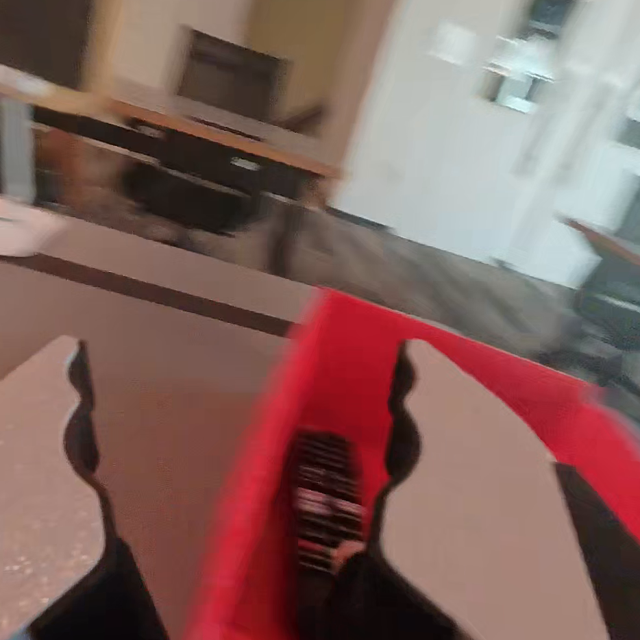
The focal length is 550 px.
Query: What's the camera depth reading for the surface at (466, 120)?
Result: approximately 478.0 cm
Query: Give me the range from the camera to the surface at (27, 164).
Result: approximately 58.6 cm
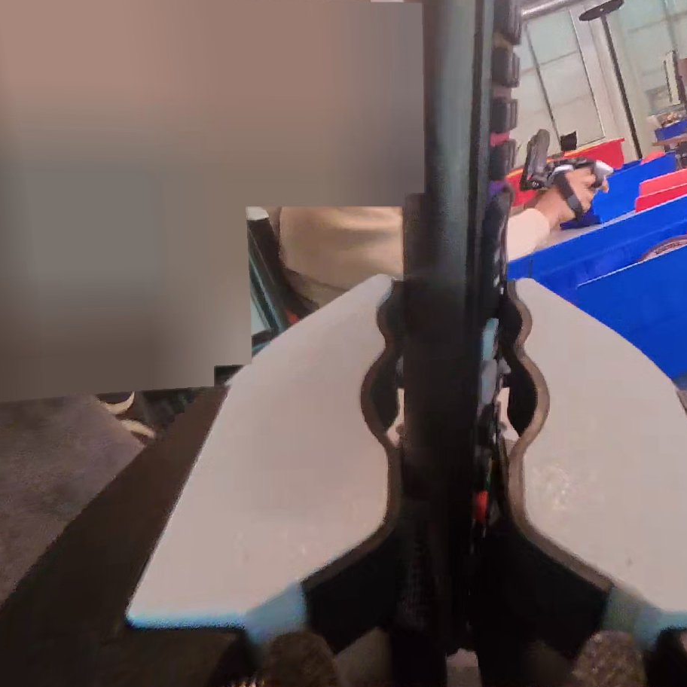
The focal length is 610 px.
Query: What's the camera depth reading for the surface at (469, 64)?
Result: approximately 10.1 cm
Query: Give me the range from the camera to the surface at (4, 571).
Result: approximately 21.4 cm
